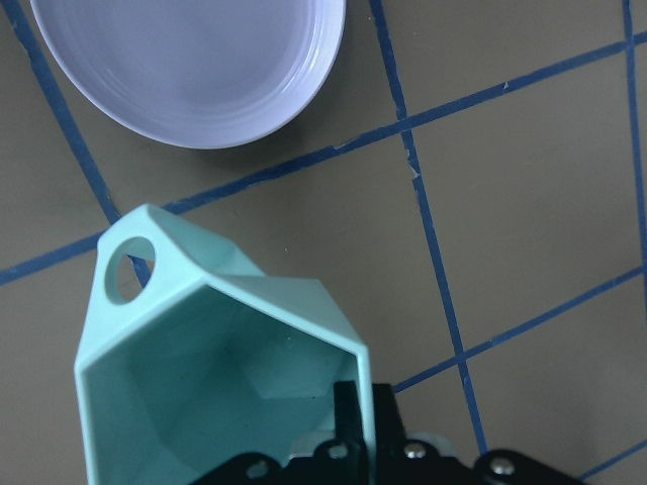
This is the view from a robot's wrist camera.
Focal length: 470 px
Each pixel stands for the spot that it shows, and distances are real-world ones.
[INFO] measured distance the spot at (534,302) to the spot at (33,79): 47.1 cm.
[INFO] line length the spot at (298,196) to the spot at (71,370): 22.8 cm.
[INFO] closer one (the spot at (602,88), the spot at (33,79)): The spot at (33,79).
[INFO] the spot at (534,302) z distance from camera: 47.4 cm.
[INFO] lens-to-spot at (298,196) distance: 38.3 cm.
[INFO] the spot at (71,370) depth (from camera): 37.1 cm.
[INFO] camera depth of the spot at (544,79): 41.4 cm.
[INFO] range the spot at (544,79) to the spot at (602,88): 6.5 cm.
